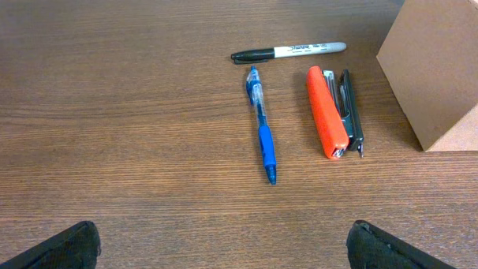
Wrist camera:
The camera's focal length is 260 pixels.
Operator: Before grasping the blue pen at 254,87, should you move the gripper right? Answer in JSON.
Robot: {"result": true}
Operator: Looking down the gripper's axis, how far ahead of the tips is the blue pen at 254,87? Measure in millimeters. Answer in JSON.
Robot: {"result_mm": 198}
